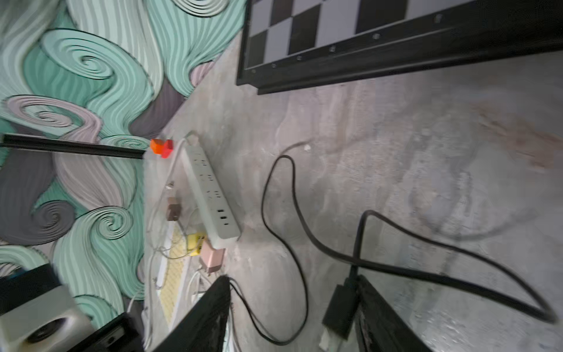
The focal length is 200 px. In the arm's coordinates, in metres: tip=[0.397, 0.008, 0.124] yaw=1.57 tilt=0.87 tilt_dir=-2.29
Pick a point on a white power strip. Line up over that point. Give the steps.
White power strip: at (210, 195)
Going straight down, the gripper lands at: (377, 238)
Error right in the image ≈ -0.274 m
Error up in the image ≈ 0.030 m
Image right, in the arm's axes = (cos(yaw), sin(yaw)) = (cos(1.57), sin(1.57)) = (0.001, 1.000)
Image up, in the arm's axes = (-sin(yaw), cos(yaw)) = (-1.000, 0.001)
Move = error right * image right + error up * image up = -0.274 * (0.001, 1.000) + 0.030 * (-1.000, 0.001) = (-0.030, -0.274) m
Goal = tip + move = (0.397, 0.008) + (-0.030, -0.274) = (0.367, -0.266) m
Length of the move = sqrt((-0.030)^2 + (-0.274)^2) = 0.276 m
Lined up before the move (within 0.02 m)? 0.276 >= 0.02, so no
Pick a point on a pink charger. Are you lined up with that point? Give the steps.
Pink charger: at (211, 257)
Going straight down, the gripper lands at: (377, 238)
Error right in the image ≈ -0.276 m
Error up in the image ≈ -0.073 m
Image right, in the arm's axes = (cos(yaw), sin(yaw)) = (cos(1.57), sin(1.57)) = (0.001, 1.000)
Image up, in the arm's axes = (-sin(yaw), cos(yaw)) = (-1.000, 0.001)
Move = error right * image right + error up * image up = -0.276 * (0.001, 1.000) + (-0.073) * (-1.000, 0.001) = (0.073, -0.276) m
Goal = tip + move = (0.397, 0.008) + (0.073, -0.276) = (0.470, -0.268) m
Length of the move = sqrt(0.073^2 + (-0.276)^2) = 0.285 m
Lined up (within 0.02 m)? 0.285 >= 0.02, so no
